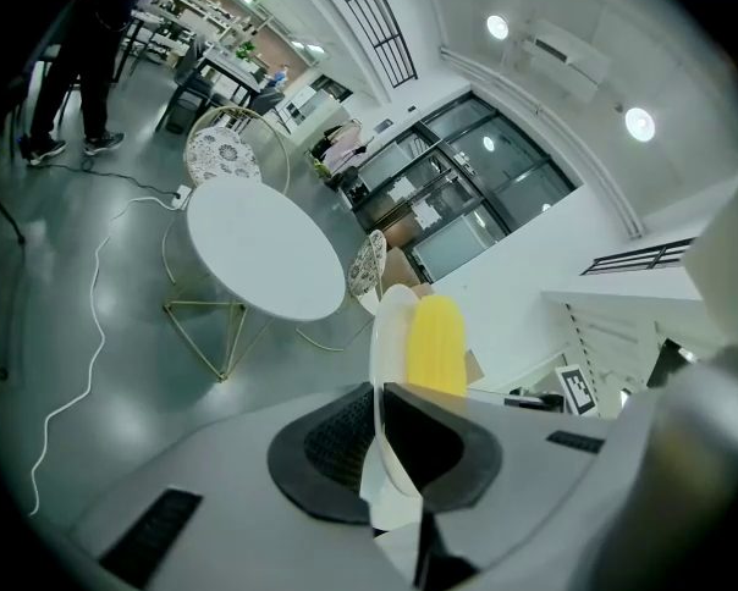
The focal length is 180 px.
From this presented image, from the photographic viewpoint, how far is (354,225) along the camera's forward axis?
3.795 meters

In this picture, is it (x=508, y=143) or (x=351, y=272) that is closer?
(x=351, y=272)

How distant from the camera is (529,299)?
8.572ft

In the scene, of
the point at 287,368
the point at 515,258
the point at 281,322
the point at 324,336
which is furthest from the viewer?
the point at 515,258

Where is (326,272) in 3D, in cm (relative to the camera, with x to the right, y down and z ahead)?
(-13.4, -7.2, 57.7)

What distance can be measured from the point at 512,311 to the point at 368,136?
4.784m

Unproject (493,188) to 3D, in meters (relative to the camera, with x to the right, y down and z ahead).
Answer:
(2.551, -2.221, 3.052)

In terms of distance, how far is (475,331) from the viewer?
3.040 meters

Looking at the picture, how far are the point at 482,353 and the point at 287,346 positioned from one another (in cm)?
332.7

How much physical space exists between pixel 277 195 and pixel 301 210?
103mm

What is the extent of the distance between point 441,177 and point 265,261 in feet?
14.224

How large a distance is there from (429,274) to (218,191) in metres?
3.698

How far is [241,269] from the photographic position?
0.315 m

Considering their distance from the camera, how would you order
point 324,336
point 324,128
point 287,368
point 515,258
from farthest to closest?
point 324,128
point 515,258
point 324,336
point 287,368

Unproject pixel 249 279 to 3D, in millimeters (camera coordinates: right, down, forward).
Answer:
(-229, -31, 321)

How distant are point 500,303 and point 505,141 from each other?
12.079 feet

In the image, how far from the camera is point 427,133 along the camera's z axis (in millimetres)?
3429

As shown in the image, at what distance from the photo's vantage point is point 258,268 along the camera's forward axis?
0.354 m

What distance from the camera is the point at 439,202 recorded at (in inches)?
138.19

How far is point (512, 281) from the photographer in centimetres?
273.0

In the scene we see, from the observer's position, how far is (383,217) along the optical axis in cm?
397.6

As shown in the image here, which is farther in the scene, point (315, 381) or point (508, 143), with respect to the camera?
point (508, 143)

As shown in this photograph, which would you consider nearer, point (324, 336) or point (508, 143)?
point (324, 336)
